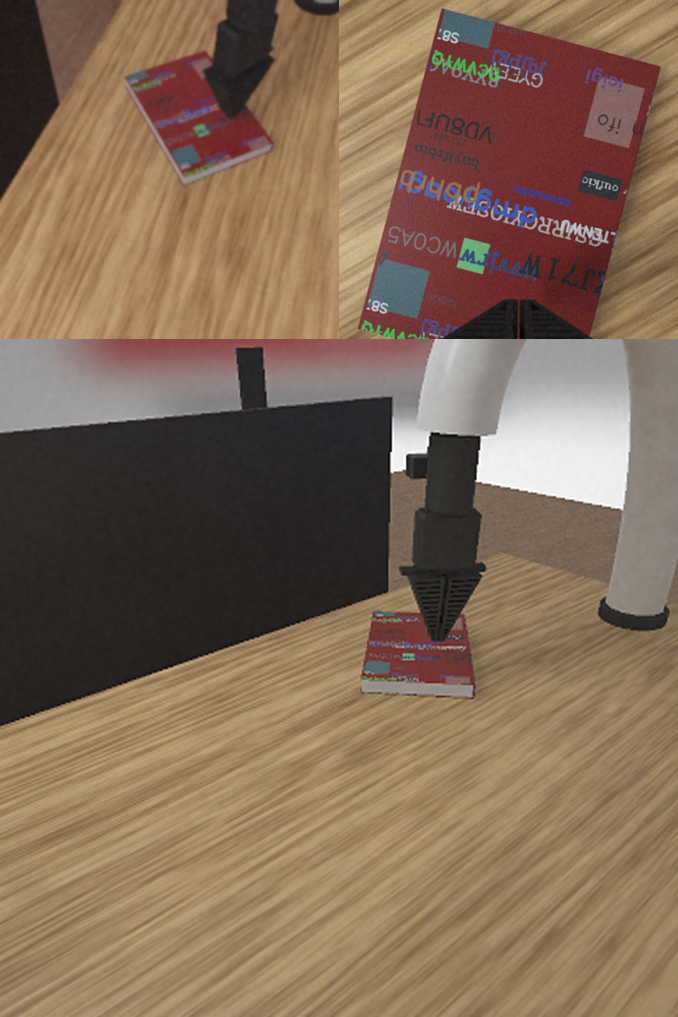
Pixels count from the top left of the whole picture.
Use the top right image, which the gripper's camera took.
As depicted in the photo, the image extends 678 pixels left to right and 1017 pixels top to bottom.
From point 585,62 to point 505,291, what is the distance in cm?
13.8

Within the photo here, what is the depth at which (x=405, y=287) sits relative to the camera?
201mm

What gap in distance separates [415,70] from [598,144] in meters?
0.121

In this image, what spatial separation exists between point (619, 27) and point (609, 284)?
16.0cm

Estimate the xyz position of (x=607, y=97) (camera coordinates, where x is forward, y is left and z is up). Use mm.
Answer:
(195, -56, 41)

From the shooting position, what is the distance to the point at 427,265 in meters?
0.200

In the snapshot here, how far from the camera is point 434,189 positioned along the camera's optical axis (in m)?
0.199

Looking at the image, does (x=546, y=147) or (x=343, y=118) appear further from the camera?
(x=343, y=118)

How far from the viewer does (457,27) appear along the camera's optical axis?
19.8 cm

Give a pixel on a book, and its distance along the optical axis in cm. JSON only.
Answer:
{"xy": [507, 179], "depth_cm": 19.7}

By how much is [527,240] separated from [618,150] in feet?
0.239

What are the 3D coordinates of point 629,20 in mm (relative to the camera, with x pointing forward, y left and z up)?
(213, -75, 93)

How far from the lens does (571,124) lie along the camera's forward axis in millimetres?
196

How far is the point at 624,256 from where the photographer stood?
214 mm

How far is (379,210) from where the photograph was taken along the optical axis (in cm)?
22.1

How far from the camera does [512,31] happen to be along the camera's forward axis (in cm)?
19.7

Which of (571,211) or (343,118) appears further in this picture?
(343,118)
